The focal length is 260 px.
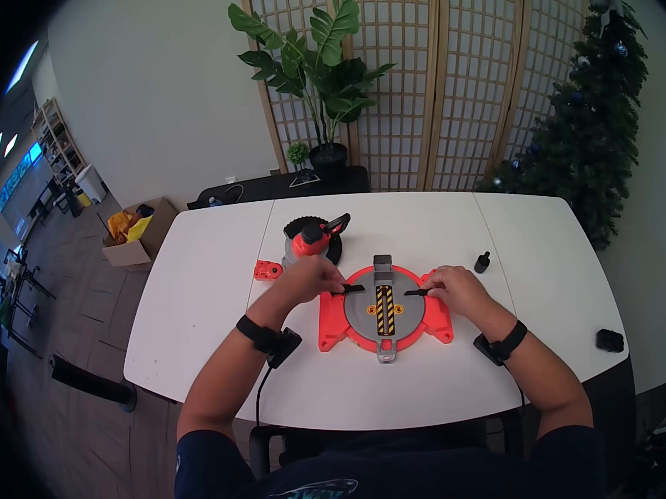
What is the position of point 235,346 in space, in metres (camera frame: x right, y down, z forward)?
(-0.139, 0.134, 0.321)

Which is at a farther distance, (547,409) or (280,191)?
(280,191)

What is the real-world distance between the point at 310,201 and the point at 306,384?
483 mm

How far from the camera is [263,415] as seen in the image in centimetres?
40.6

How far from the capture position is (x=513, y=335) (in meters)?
0.298

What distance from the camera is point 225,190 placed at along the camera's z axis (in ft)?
4.357

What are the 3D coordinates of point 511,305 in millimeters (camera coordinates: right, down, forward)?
(395, 126, 457)

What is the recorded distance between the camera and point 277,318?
1.167ft

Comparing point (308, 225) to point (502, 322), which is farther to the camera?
point (308, 225)

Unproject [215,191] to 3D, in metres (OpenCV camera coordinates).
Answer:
(-0.715, -0.349, 1.396)

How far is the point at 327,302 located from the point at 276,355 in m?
0.150

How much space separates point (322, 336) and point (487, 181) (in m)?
1.196

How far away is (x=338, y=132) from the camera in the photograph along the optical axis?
3.826ft

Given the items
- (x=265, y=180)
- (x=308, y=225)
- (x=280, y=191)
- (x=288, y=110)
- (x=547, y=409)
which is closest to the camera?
(x=547, y=409)

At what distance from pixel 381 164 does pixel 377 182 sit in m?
0.129

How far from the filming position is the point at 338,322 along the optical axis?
1.500 feet

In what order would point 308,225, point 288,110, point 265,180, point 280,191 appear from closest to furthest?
point 308,225 → point 288,110 → point 280,191 → point 265,180

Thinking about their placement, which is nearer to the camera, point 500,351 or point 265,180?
point 500,351

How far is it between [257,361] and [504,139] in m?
1.463

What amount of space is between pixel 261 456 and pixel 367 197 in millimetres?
698

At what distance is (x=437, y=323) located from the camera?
16.93 inches

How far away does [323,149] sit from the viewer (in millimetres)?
1140

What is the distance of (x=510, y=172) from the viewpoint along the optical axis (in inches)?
38.64
